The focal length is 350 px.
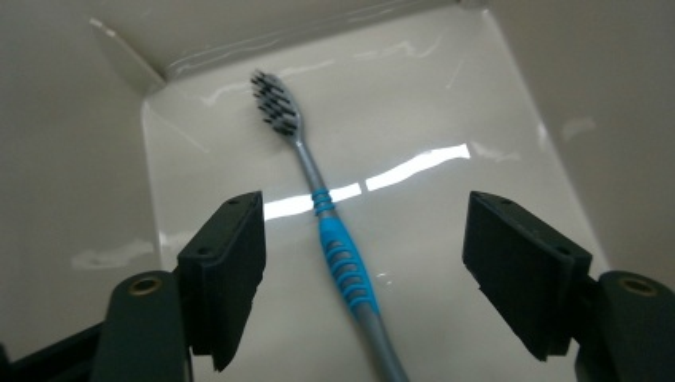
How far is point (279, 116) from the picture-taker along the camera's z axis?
149mm

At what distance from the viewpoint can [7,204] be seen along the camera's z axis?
9.3 centimetres

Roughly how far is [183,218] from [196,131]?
1.62 inches

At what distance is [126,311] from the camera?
2.20 inches

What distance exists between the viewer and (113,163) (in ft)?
0.46

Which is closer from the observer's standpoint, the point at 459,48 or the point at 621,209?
the point at 621,209

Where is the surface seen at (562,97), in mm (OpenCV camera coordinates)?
(90, -37, 136)

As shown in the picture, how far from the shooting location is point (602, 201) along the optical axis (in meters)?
0.13

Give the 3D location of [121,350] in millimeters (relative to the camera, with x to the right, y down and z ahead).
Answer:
(-30, 23, 48)

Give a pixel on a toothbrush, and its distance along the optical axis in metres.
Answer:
(338, 245), 0.130 metres

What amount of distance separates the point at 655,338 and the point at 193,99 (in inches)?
6.89

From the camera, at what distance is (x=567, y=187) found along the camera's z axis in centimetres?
14.3

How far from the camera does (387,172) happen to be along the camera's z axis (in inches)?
5.87

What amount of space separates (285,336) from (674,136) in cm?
14.4

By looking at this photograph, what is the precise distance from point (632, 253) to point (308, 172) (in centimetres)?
12.5

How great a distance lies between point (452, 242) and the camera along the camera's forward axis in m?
0.14

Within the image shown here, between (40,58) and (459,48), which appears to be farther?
(459,48)

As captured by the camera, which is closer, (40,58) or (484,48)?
(40,58)
